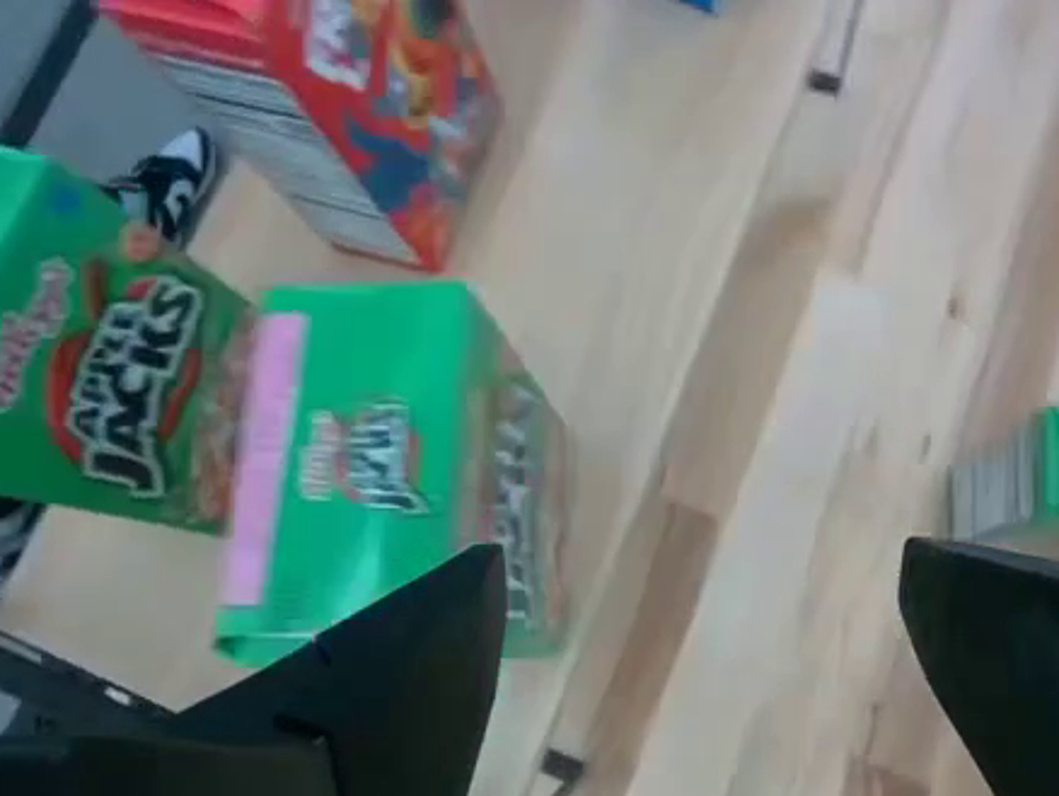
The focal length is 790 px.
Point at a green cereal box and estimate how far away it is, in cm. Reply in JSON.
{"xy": [49, 339], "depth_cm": 17.6}
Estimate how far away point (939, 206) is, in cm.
43.0
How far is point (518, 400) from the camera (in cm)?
18.6
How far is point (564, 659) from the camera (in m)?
0.248
